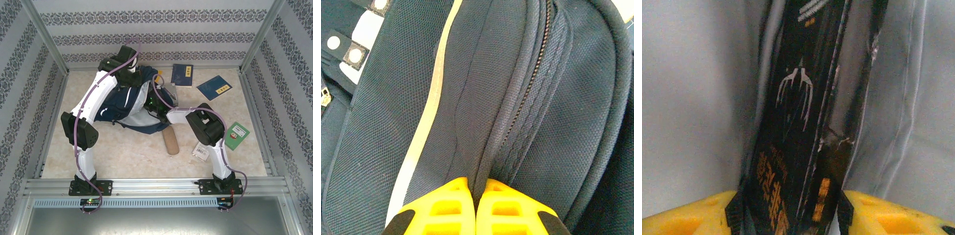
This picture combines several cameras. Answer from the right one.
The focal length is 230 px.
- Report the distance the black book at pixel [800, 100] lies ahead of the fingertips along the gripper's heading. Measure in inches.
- 0.7 in.
